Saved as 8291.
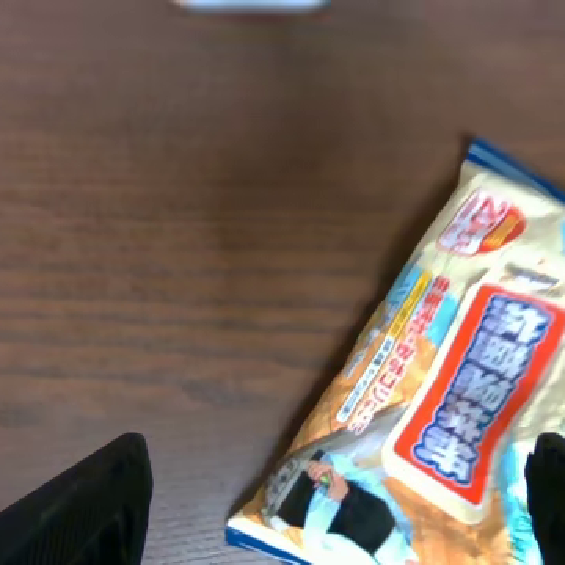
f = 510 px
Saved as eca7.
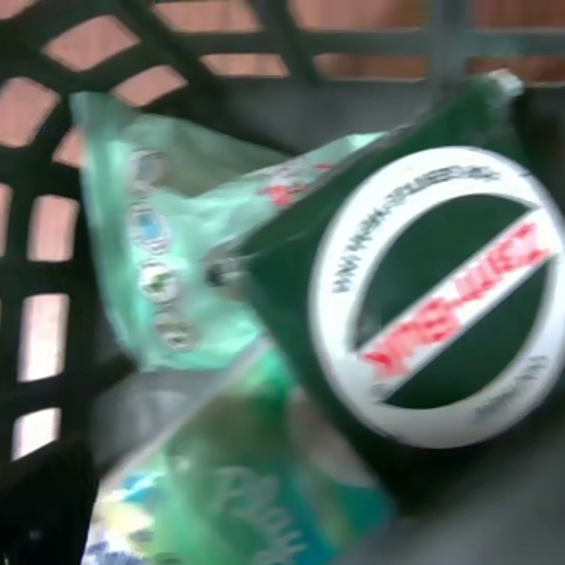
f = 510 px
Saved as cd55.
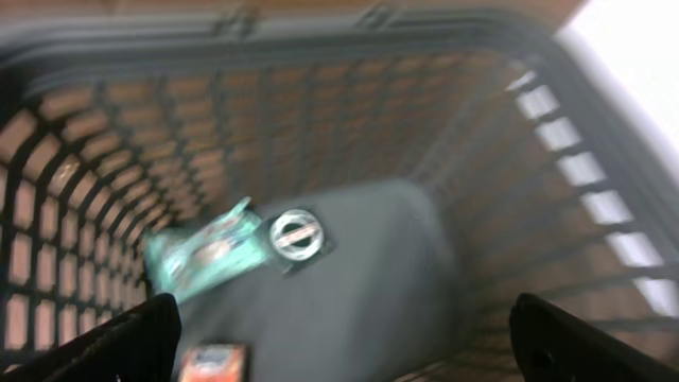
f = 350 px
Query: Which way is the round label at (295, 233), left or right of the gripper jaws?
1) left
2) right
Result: 1
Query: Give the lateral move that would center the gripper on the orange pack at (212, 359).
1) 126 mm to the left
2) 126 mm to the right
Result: 1
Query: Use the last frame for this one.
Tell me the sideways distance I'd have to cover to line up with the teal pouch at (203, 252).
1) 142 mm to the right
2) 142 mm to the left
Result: 2
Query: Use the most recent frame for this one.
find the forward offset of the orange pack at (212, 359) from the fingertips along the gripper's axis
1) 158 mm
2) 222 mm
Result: 1
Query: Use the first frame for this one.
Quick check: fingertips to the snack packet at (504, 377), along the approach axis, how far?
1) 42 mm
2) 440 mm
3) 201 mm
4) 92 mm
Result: 4
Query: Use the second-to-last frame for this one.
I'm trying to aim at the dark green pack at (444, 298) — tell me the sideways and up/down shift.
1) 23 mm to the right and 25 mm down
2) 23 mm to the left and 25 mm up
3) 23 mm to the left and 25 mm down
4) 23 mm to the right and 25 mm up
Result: 4
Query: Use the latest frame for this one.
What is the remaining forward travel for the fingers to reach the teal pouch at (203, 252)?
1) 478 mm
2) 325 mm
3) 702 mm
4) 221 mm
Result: 4
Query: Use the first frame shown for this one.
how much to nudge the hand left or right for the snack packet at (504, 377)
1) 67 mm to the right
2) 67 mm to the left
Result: 1
